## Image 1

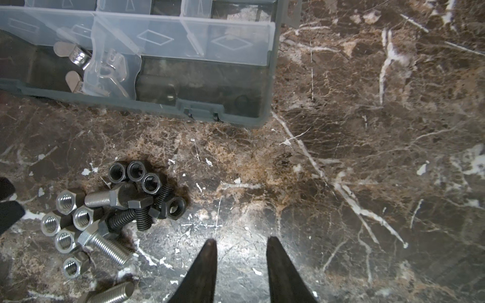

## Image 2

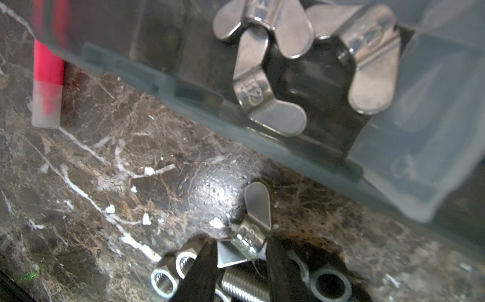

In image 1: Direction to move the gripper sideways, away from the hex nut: right.
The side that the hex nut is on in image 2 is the left.
